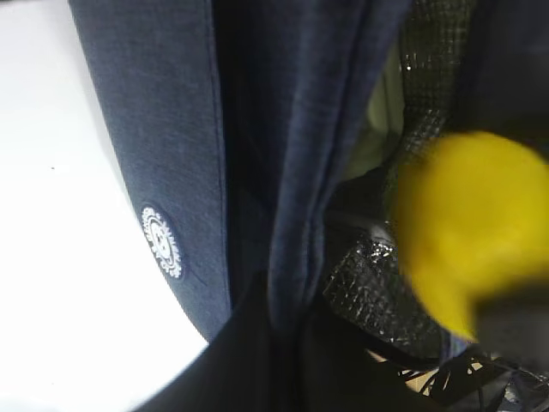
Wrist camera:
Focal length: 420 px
| the spot at (19,362) depth estimate | 245 millimetres |
| the spot at (45,357) compared to the spot at (36,142), nearer | The spot at (36,142) |
| relative depth the spot at (19,178) wrt the spot at (247,389) | 151 millimetres |
| the spot at (44,234) camera distance | 231 millimetres |
| camera range to the spot at (78,170) | 229 millimetres |
